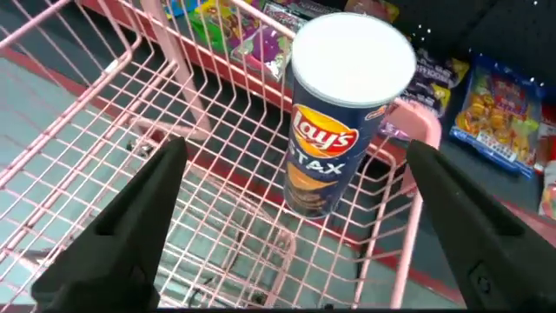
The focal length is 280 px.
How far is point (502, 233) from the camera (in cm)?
8.1
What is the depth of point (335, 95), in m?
0.153
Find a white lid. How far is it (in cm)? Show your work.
Pixel: (354, 61)
Edges: (292, 59), (415, 59)
Apparent size = 415 - 292 = 123 px
Physical size ≈ 7.2 cm
Distance from the camera = focal length * physical size / apparent size = 280 * 7.2 / 123 = 16.4 cm
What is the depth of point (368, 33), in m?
0.171
